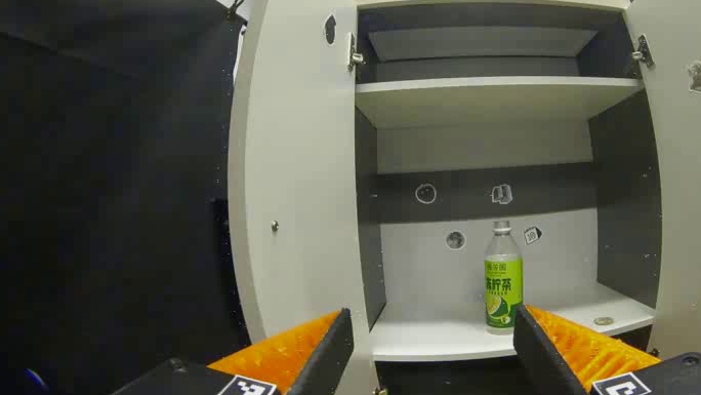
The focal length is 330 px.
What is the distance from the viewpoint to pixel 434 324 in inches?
21.38

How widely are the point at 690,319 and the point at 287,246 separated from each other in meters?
0.501

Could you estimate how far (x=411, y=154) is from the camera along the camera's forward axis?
2.158ft

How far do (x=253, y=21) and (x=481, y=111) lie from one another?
18.29 inches

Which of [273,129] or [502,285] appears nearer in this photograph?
[273,129]

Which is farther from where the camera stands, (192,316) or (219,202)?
(219,202)

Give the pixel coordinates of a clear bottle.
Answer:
(502, 278)

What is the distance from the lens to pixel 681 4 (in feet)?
0.572

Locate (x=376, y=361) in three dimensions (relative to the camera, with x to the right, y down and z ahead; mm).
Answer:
(23, 283, 443)

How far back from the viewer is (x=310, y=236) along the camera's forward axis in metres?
0.287

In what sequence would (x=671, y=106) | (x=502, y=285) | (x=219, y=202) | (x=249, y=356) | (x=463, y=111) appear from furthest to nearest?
(x=219, y=202)
(x=463, y=111)
(x=502, y=285)
(x=671, y=106)
(x=249, y=356)

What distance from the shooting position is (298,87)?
0.876ft

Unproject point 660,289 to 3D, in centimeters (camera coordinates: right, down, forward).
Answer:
(44.3, 18.0, 30.8)

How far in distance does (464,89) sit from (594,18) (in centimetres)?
29.3

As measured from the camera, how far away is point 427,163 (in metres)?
0.650

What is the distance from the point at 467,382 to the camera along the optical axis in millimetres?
557

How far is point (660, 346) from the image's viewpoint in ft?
0.914

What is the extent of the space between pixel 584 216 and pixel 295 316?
631 millimetres
